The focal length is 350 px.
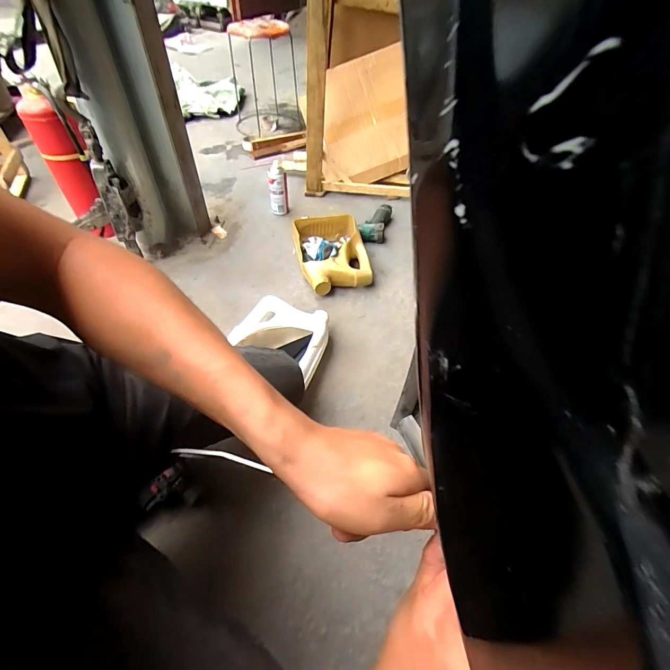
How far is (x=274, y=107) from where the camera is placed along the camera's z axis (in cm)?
208.6

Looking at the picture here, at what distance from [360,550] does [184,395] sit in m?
0.520

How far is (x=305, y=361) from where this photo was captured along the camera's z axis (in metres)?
0.803

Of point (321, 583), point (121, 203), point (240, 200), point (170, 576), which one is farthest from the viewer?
point (240, 200)

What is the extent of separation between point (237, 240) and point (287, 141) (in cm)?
75.7

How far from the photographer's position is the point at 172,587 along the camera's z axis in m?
0.384

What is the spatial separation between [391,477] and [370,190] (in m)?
1.366

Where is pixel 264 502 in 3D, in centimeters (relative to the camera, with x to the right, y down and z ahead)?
(-12.6, 30.2, 63.6)

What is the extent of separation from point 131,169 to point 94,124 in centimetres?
12.9

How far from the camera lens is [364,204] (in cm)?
138.9

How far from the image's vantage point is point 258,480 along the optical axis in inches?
25.43

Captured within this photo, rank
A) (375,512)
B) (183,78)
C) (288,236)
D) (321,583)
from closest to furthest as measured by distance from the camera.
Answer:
(375,512), (321,583), (288,236), (183,78)

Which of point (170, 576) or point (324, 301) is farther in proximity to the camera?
point (324, 301)

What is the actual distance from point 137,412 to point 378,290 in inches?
30.16

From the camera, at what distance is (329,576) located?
1.971 ft

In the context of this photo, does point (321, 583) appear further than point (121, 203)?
No

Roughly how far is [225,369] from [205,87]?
2387 mm

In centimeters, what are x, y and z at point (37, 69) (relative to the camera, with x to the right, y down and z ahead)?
(-75.4, -67.2, 89.6)

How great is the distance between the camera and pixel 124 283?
25.5 centimetres

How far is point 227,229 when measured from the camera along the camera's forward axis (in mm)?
1286

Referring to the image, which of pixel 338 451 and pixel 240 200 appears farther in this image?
pixel 240 200

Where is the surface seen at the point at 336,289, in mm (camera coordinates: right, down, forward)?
(6, -139, 1071)

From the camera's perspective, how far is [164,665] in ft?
1.075
